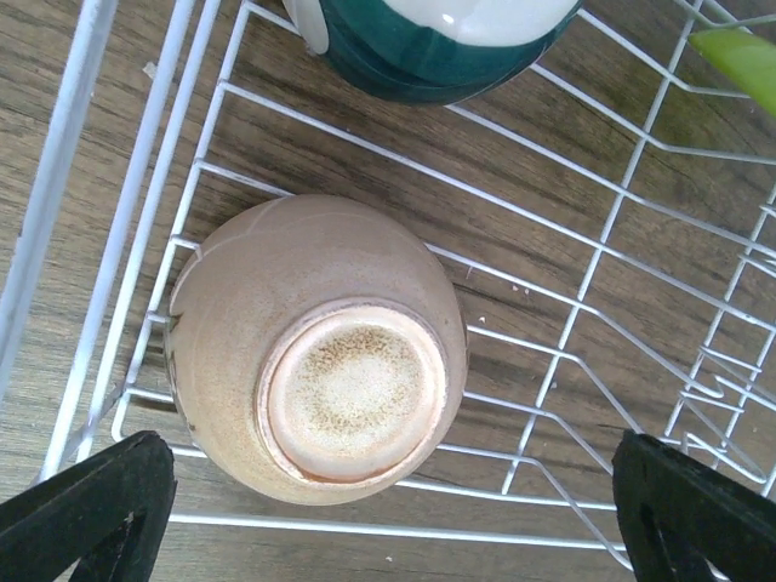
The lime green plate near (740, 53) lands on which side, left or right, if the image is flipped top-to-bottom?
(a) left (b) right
b
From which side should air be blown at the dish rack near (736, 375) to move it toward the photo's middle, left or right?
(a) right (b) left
a
